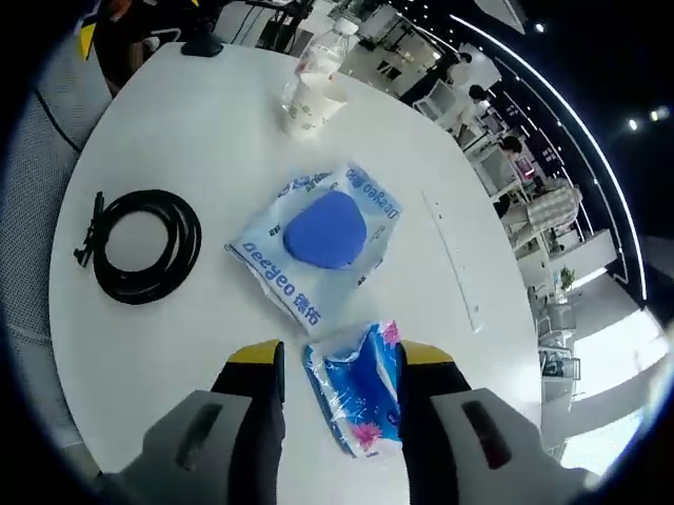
From the lens, point 524,302 is about 59.4 cm away.
Relative to the camera, the tissue pack near 321,237 sits at a depth of 22.5 cm.
Of the small packet near 358,395 and the cup near 311,105, the camera is farther from the cup.
For point 494,124 versus point 297,351, the deeper object is point 494,124.
For point 405,211 versus point 222,318, closer to the camera is point 222,318.
